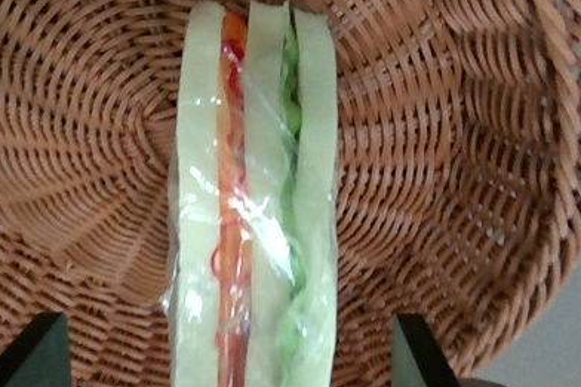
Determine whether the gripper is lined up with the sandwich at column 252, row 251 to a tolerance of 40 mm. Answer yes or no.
yes

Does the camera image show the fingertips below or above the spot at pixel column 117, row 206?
Below.

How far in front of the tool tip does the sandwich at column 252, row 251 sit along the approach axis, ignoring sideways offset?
11 mm.

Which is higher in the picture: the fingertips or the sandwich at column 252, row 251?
The sandwich at column 252, row 251.

